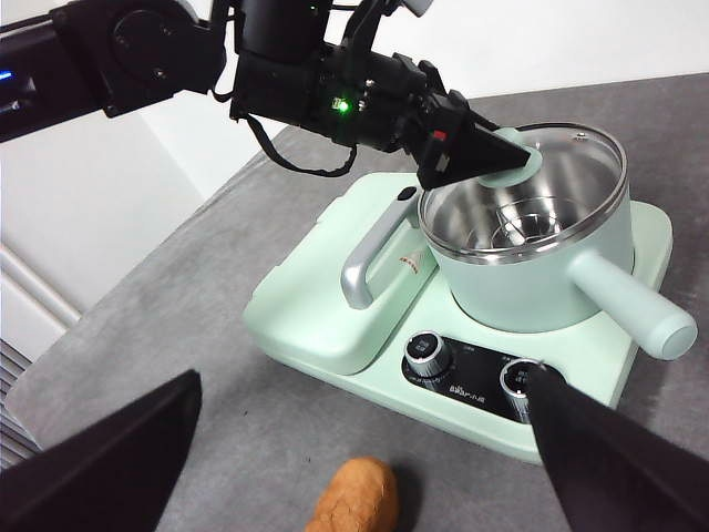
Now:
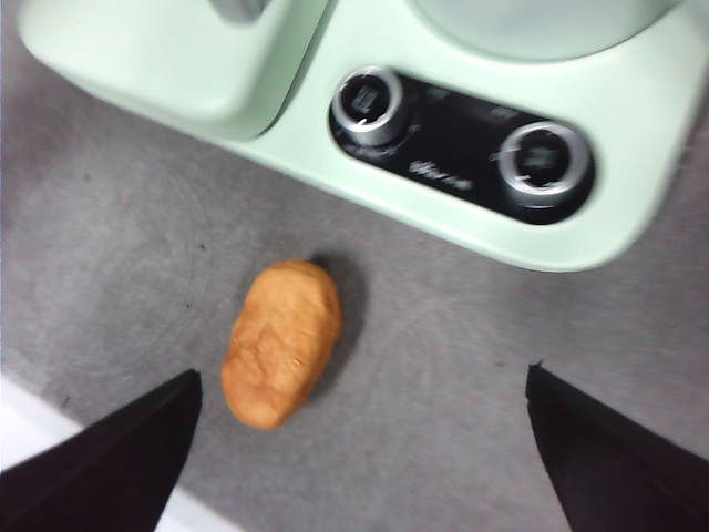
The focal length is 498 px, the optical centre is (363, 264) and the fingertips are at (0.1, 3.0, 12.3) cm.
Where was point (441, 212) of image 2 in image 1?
[467, 416]
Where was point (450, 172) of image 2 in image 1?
[473, 391]
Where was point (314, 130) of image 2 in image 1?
[393, 369]
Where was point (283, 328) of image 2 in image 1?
[352, 498]
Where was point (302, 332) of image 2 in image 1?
[366, 502]
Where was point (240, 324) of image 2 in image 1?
[324, 495]
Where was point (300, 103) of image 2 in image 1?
[387, 355]
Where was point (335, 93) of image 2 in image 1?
[406, 344]
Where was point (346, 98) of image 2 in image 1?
[411, 346]
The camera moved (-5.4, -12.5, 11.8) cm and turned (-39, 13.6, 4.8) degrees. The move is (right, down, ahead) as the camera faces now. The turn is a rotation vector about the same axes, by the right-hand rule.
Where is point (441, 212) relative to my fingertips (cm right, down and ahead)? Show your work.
In image 1: (467, 416)
Lens distortion: small
Corrected for the turn = (467, 416) rotated by (39, -13.6, -4.8) degrees = (342, 57)
Shift in y = 57 - 212 = -155 px
Pixels from centre = 57 - 264 = -207 px
Depth = (focal length * move down - pixels from centre * move ahead) / shift = (498 * (-12.5) - (-207) * 11.8) / (-155) = (-6225 - (-2442.6)) / (-155) = -3782.4 / (-155) = 24.4 cm
Right of the camera = (x - centre x) * depth / focal length = (441 - 363) * 24.4 / 498 = 3.8 cm
Down from the camera = (y - centre y) * depth / focal length = (212 - 264) * 24.4 / 498 = -2.5 cm
From the fingertips = (right, down, depth) - fingertips = (3.8, -2.5, 24.4) - (0.1, 3.0, 12.3) = (3.7, -5.5, 12.1) cm
Is that point where the fingertips would close? no
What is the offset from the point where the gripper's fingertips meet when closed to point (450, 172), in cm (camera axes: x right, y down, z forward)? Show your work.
In image 1: (473, 391)
Lens distortion: small
Corrected for the turn = (473, 391) rotated by (39, -13.6, -4.8) degrees = (347, 30)
Shift in y = 30 - 172 = -142 px
Pixels from centre = 30 - 264 = -234 px
Depth = (focal length * move down - pixels from centre * move ahead) / shift = (498 * (-12.5) - (-234) * 11.8) / (-142) = (-6225 - (-2761.2)) / (-142) = -3463.8 / (-142) = 24.4 cm
Right of the camera = (x - centre x) * depth / focal length = (450 - 363) * 24.4 / 498 = 4.3 cm
Down from the camera = (y - centre y) * depth / focal length = (172 - 264) * 24.4 / 498 = -4.5 cm
From the fingertips = (right, down, depth) - fingertips = (4.3, -4.5, 24.4) - (0.1, 3.0, 12.3) = (4.2, -7.5, 12.1) cm
Is that point where the fingertips would close? no
